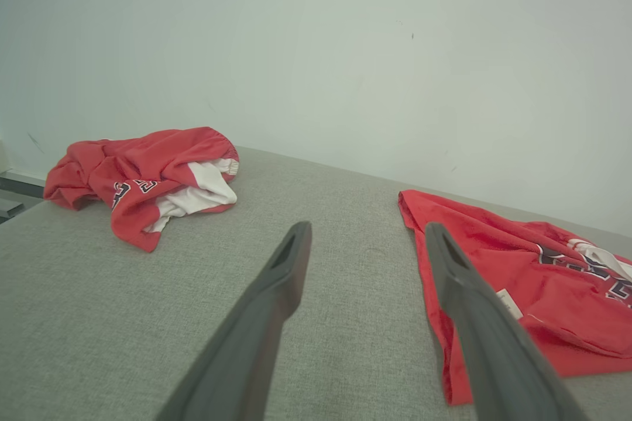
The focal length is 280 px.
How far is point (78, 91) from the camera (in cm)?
61.6
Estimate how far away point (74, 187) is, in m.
0.28
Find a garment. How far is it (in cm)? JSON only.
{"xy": [158, 174], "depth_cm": 28.9}
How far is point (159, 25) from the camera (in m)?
0.56
